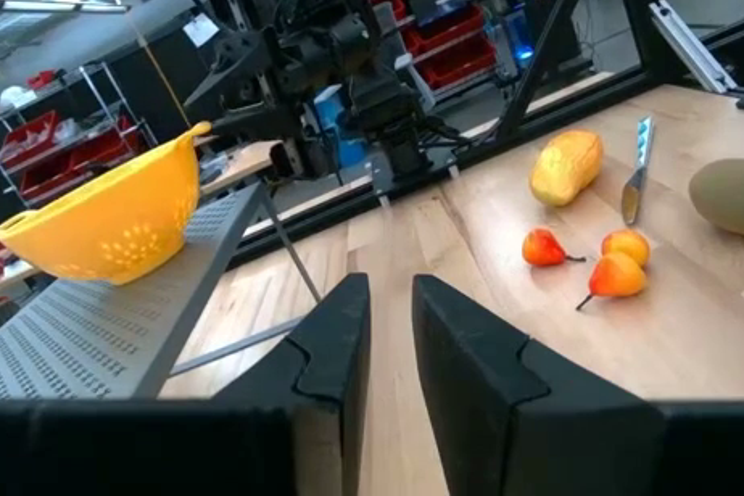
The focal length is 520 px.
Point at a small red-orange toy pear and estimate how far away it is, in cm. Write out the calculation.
Position in the image: (619, 276)
Edge pixels: (601, 258), (612, 295)
Apparent size = sqrt((612 - 601)^2 + (295 - 258)^2) = 39 px
Physical size ≈ 2.6 cm
Depth = focal length * physical size / apparent size = 520 * 2.6 / 39 = 34.7 cm
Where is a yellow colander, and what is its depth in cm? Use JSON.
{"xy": [107, 232], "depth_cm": 34.3}
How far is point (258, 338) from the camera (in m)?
0.56
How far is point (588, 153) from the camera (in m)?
0.53
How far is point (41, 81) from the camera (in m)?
4.56
